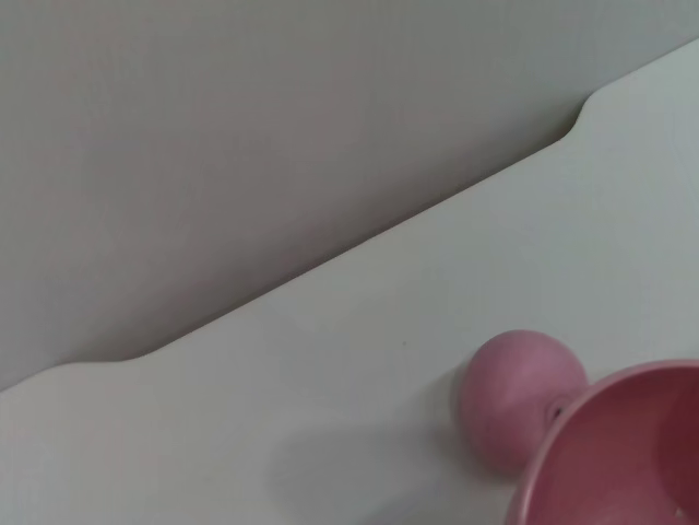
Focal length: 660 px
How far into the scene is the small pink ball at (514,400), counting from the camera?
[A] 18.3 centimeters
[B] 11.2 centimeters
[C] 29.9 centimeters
C
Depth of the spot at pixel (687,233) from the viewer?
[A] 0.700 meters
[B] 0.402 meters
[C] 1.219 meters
B
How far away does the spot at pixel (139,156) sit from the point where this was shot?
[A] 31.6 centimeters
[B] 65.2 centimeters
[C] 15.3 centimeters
A
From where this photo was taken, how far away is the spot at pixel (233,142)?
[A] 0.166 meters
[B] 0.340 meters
B
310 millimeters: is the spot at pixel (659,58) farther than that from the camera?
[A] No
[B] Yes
B
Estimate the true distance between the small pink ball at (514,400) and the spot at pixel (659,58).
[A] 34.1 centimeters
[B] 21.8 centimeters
A
